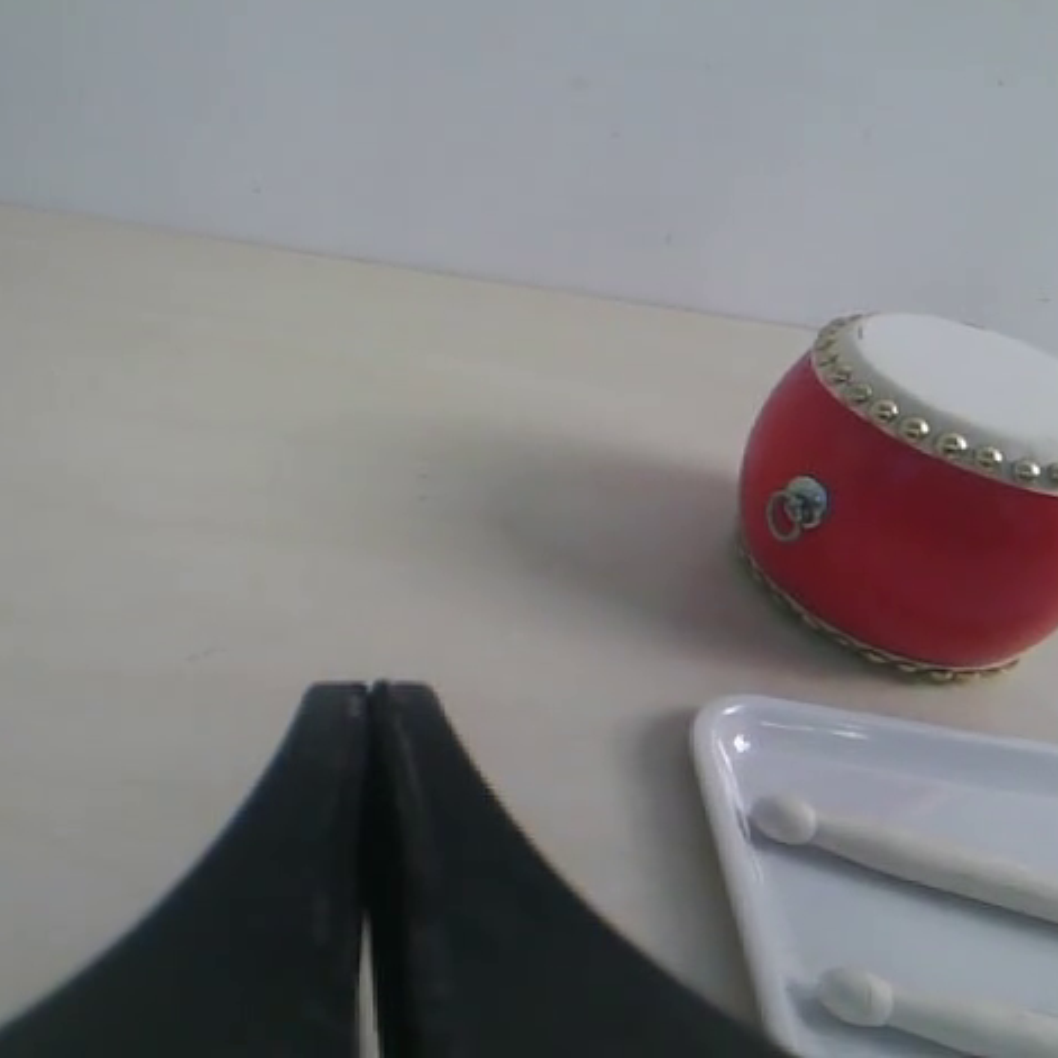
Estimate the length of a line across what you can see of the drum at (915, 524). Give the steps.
Real span ≈ 14.9 cm
Edge pixels: (915, 315), (915, 672)
Apparent span = 672 - 315 = 357 px
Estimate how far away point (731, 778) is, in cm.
37.5
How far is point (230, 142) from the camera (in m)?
0.673
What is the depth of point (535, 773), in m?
0.364
